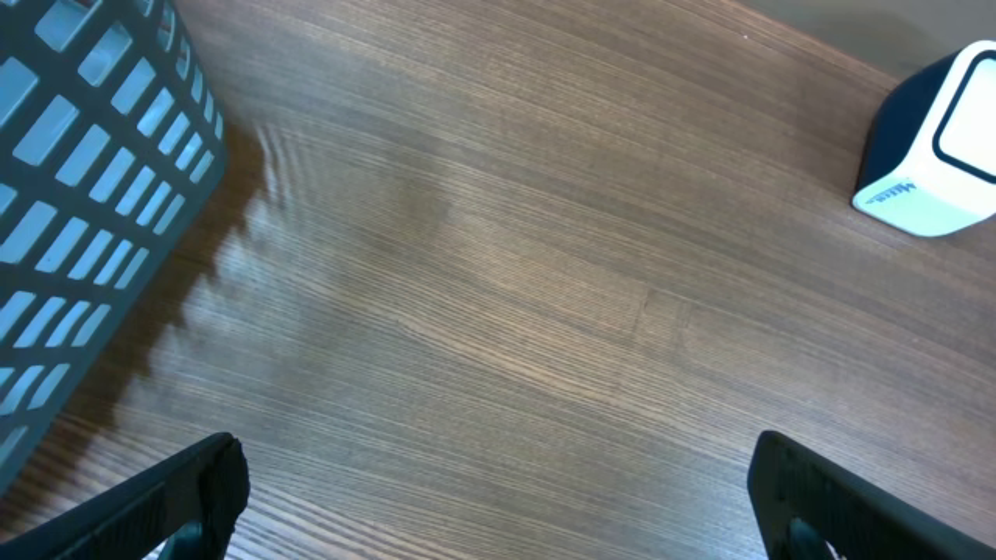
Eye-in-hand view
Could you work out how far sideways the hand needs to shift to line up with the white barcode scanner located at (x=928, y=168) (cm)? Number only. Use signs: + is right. 31.9
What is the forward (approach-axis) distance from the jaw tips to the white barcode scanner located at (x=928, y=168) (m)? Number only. 0.300
